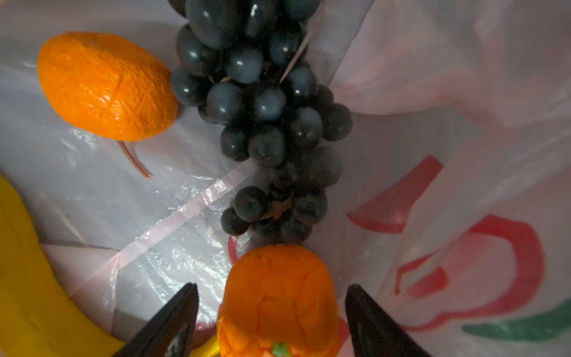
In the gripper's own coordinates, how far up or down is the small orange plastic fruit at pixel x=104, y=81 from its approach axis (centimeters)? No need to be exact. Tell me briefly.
You'd move 8 cm up.
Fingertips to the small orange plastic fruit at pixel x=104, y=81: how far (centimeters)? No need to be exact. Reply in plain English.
Around 11 cm to the small orange plastic fruit at pixel x=104, y=81.
